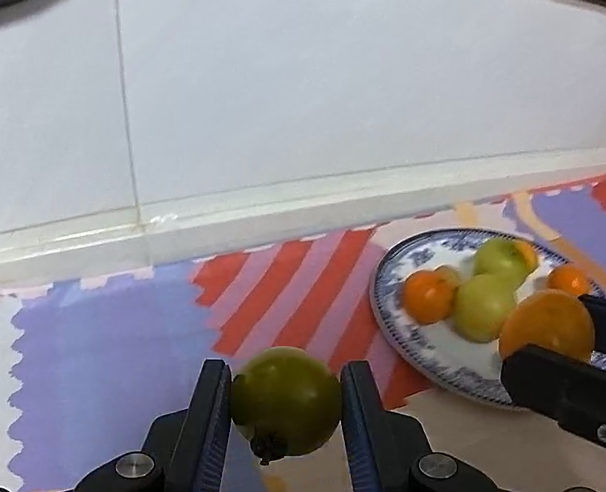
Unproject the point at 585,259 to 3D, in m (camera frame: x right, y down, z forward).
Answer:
(0.298, 0.014, 0.456)

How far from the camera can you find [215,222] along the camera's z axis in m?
0.41

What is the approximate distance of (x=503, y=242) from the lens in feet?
1.27

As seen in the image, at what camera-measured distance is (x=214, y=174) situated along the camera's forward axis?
0.40 metres

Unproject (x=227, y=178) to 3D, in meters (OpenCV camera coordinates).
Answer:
(-0.063, -0.057, 0.405)

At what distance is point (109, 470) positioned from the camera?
7.4 centimetres

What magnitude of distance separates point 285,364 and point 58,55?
294mm

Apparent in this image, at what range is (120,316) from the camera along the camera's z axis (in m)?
0.36

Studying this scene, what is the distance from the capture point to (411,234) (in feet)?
1.52

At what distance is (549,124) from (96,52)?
49.2 cm

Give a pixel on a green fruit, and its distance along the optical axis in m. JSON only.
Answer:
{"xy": [286, 402], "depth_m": 0.109}

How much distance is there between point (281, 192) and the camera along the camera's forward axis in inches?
16.94

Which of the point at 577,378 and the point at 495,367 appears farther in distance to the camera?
the point at 495,367

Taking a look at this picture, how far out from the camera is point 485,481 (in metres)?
0.07

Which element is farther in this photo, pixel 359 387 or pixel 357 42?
pixel 357 42

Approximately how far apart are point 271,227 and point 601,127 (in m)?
0.48

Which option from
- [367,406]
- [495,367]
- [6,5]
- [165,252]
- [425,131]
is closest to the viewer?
[367,406]

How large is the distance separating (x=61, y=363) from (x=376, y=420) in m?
0.29
